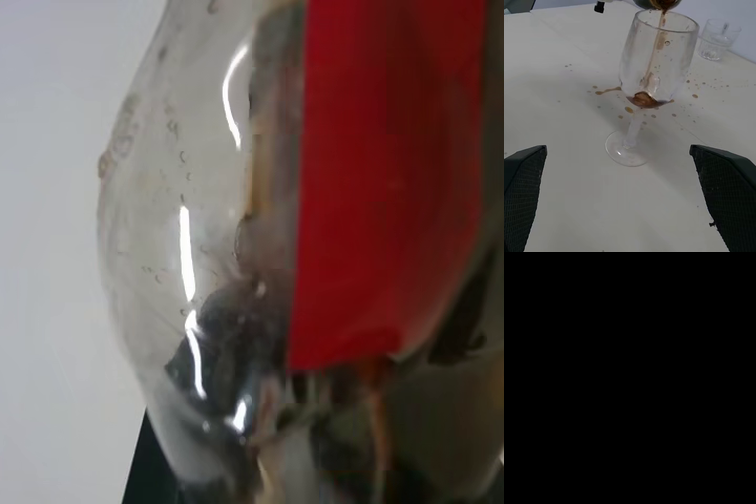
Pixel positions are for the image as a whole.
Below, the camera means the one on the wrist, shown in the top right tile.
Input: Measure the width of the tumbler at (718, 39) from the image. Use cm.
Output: 7.8 cm
